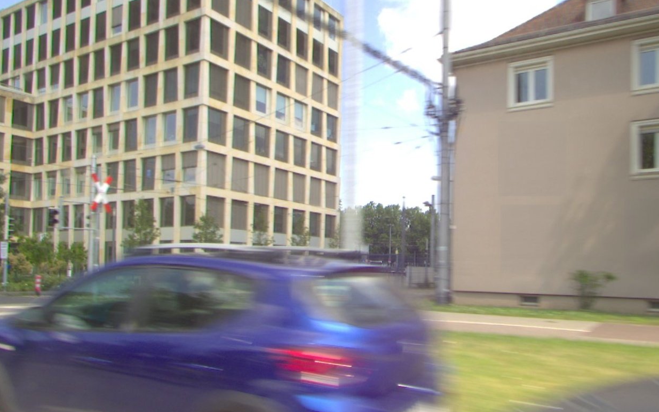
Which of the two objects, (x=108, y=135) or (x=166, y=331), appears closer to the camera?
(x=166, y=331)

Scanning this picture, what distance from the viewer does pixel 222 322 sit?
3044 mm

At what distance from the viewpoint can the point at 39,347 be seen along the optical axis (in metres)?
3.76

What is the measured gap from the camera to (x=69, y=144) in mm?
60837

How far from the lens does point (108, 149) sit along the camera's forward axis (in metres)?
55.1

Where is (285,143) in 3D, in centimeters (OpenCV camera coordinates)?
(-441, -613, 5566)

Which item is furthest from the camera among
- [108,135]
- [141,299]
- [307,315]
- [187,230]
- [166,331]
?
[108,135]

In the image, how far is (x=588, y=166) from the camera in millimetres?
18725

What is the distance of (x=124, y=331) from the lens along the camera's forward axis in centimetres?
340

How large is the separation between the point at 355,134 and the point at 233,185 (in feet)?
146

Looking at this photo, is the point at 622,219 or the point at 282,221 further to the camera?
the point at 282,221

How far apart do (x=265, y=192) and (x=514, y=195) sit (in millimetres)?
35059

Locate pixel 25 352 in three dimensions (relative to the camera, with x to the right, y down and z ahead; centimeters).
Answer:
(-211, 100, 388)

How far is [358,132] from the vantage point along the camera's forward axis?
6043mm

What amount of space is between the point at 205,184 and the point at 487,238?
30959 millimetres

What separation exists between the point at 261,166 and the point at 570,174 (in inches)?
1455

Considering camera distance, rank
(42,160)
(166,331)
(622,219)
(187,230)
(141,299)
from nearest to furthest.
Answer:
(166,331) < (141,299) < (622,219) < (187,230) < (42,160)

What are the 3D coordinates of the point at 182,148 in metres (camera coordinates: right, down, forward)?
(-12.65, -4.74, 48.20)

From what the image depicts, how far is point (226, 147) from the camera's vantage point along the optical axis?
48.8m

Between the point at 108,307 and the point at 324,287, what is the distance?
2017 millimetres

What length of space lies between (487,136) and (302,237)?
30.7m

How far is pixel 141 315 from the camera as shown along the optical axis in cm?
349

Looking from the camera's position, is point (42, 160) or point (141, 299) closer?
point (141, 299)
